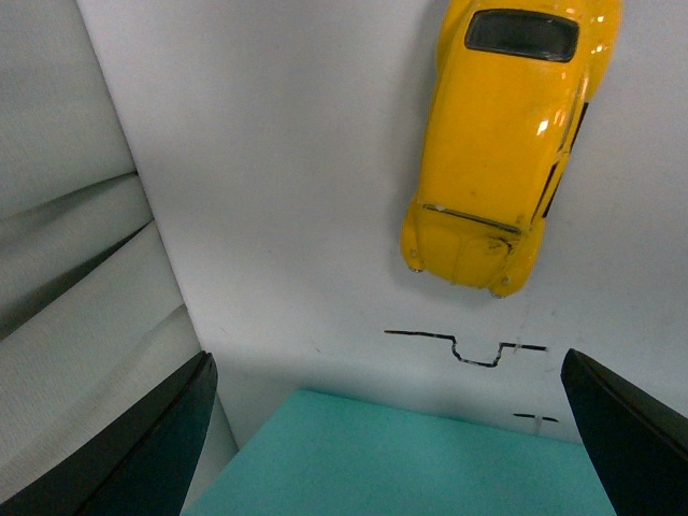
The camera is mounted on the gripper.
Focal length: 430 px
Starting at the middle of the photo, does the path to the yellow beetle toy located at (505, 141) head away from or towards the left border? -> away from
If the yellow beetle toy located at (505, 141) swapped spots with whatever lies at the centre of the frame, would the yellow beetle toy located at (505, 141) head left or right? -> left
